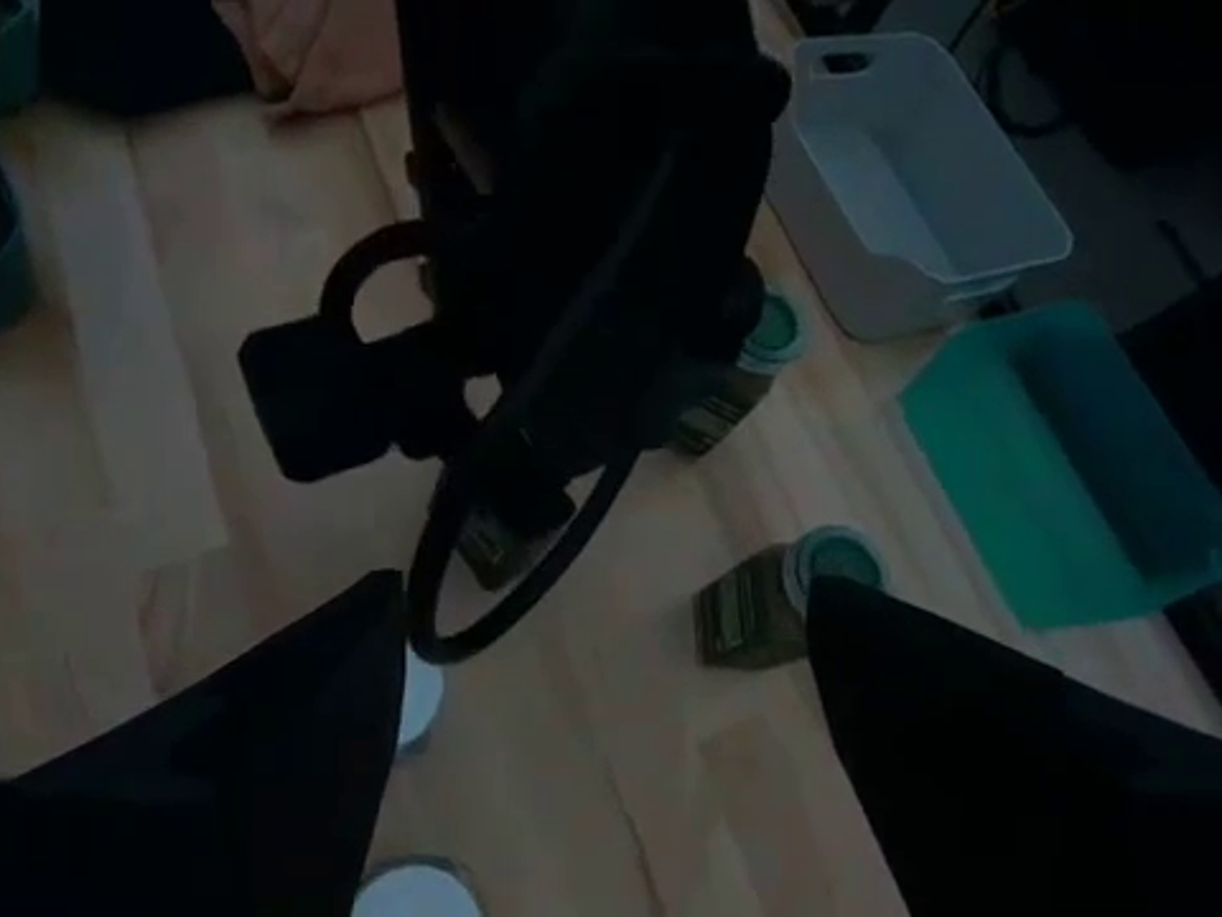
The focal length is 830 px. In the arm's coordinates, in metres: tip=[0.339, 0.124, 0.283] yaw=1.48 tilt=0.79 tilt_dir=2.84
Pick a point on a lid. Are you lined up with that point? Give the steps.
Lid: at (833, 551)
Spot straight below the gripper: (433, 760)
Error right in the image ≈ 0.157 m
Error up in the image ≈ 0.081 m
Image right, in the arm's axes = (cos(yaw), sin(yaw)) = (cos(1.48), sin(1.48)) = (0.091, 0.996)
Image up, in the arm's axes = (-sin(yaw), cos(yaw)) = (-0.996, 0.091)
Move = error right × image right + error up × image up = 0.157 × (0.091, 0.996) + 0.081 × (-0.996, 0.091) = (-0.066, 0.164) m
Target = tip + move = (0.339, 0.124) + (-0.066, 0.164) = (0.273, 0.288) m
Distance to move = √((-0.066)² + 0.164²) = 0.177 m
Lined up (within 0.02 m)? 0.177 ≥ 0.02, so no
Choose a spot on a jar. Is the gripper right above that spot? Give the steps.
Jar: at (754, 602)
Spot straight below the gripper: (433, 760)
Error right in the image ≈ 0.138 m
Error up in the image ≈ 0.067 m
Image right, in the arm's axes = (cos(yaw), sin(yaw)) = (cos(1.48), sin(1.48)) = (0.091, 0.996)
Image up, in the arm's axes = (-sin(yaw), cos(yaw)) = (-0.996, 0.091)
Move = error right × image right + error up × image up = 0.138 × (0.091, 0.996) + 0.067 × (-0.996, 0.091) = (-0.054, 0.144) m
Target = tip + move = (0.339, 0.124) + (-0.054, 0.144) = (0.285, 0.268) m
Distance to move = √((-0.054)² + 0.144²) = 0.154 m
Lined up (within 0.02 m)? 0.154 ≥ 0.02, so no
